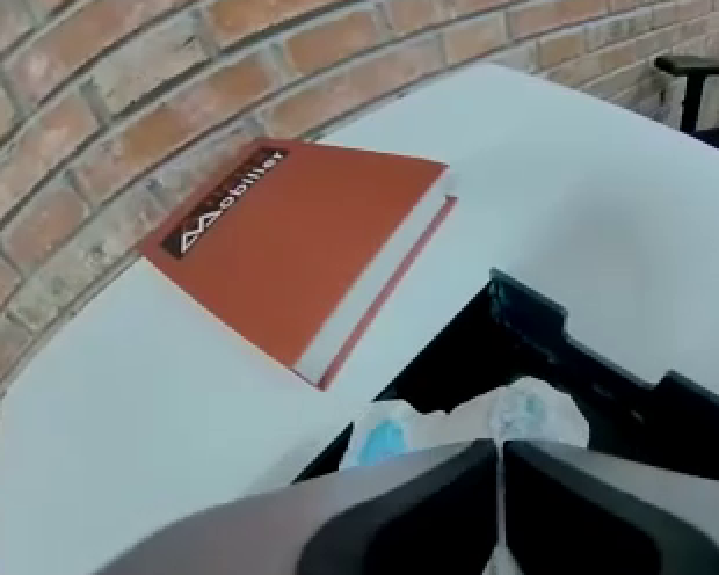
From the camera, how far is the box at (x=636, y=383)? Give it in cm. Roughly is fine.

The range from the camera to the box at (x=636, y=383) is 11cm.

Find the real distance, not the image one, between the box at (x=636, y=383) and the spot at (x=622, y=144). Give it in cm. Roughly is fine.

The distance from the box at (x=636, y=383) to the spot at (x=622, y=144) is 24cm.

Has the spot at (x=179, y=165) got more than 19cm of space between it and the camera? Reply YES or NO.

YES

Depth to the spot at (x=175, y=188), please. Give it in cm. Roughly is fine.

Looking through the camera, the spot at (x=175, y=188) is about 39cm away.

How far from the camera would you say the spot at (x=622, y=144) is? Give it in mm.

The camera is separated from the spot at (x=622, y=144) by 233mm.

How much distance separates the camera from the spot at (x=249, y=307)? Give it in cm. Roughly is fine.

The distance between the lens and the spot at (x=249, y=307) is 24cm.

